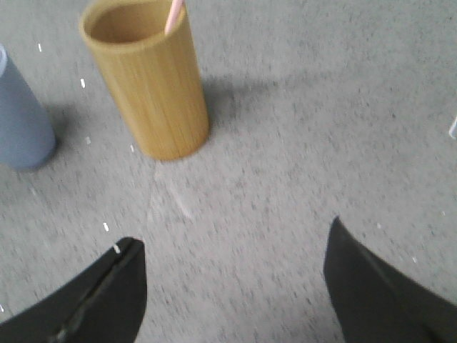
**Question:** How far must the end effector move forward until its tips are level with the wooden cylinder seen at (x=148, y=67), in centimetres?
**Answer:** About 16.6 centimetres.

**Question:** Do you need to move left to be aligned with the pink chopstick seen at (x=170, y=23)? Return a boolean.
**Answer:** True

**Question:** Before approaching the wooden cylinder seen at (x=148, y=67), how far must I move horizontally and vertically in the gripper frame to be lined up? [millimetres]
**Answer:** 61 millimetres left, 46 millimetres up.

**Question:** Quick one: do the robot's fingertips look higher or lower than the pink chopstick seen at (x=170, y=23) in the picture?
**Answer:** Lower.

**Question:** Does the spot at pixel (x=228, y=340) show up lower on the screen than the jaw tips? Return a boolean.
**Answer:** True.

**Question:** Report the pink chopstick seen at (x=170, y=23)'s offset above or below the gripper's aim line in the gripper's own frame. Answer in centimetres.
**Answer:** 7.6 centimetres up.

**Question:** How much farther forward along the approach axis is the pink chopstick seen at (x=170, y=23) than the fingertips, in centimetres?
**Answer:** About 17.7 centimetres.

